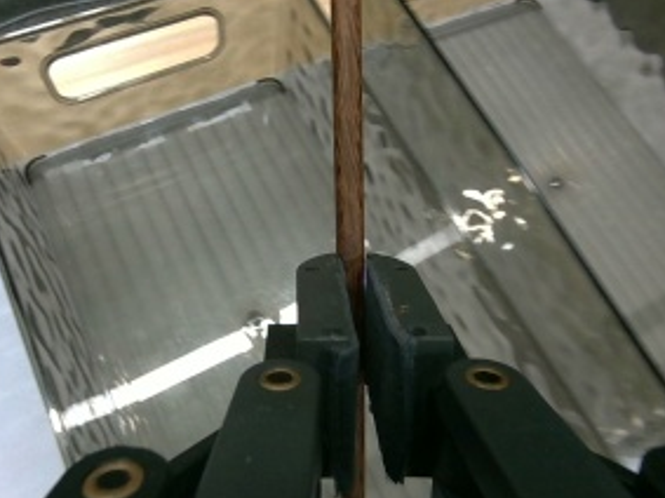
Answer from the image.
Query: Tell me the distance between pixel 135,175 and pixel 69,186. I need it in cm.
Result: 3.4 centimeters
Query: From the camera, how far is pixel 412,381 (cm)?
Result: 7.4 centimeters
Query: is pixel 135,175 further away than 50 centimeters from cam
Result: no
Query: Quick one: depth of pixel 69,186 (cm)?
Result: 25.7 centimeters
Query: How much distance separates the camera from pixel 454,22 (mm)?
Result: 337 millimeters
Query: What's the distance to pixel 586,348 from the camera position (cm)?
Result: 20.8 centimeters
